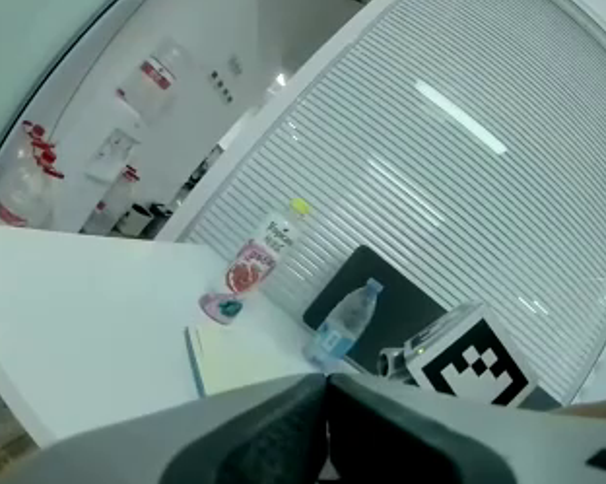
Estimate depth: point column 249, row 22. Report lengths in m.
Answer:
1.93 m
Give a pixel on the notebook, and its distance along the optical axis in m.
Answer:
column 228, row 354, 0.36 m
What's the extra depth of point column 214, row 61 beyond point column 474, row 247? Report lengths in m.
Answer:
1.23 m
